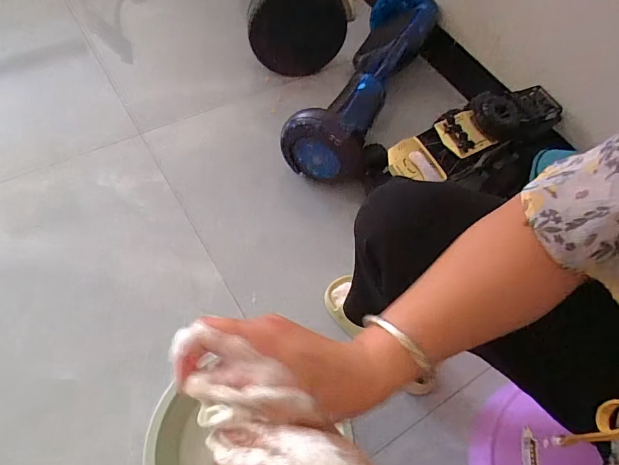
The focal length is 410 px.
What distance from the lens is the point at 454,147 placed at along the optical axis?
0.794m

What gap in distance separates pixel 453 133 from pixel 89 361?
78.2cm

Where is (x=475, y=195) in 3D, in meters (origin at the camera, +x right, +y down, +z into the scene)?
(0.158, -0.035, 0.392)

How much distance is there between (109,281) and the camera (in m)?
0.762

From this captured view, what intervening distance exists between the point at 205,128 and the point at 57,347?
21.23 inches

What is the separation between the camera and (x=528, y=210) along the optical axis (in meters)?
0.299

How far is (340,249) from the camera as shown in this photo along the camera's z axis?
33.37 inches

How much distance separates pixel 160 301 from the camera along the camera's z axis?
0.730m

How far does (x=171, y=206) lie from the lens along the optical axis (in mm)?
827

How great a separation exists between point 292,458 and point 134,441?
54.7 centimetres

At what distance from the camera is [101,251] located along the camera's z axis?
0.791m

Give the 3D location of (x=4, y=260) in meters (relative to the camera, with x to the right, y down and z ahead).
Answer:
(-0.564, 0.053, 0.743)

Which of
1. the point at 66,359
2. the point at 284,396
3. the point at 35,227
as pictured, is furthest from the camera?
the point at 35,227

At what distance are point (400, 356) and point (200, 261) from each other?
0.590 m

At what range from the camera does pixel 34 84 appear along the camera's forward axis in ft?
3.626

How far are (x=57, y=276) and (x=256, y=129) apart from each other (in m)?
0.530

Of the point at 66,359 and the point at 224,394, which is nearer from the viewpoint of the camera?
the point at 224,394

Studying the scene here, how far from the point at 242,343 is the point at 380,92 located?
0.725 m

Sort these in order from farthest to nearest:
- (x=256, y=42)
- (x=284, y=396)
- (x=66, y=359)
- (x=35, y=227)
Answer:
(x=256, y=42) → (x=35, y=227) → (x=66, y=359) → (x=284, y=396)

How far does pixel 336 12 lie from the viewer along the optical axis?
3.314ft

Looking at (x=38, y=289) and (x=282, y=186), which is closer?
(x=38, y=289)

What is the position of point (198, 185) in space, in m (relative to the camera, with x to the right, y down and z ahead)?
(-0.237, -0.100, 0.868)

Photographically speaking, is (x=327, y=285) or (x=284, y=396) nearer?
(x=284, y=396)
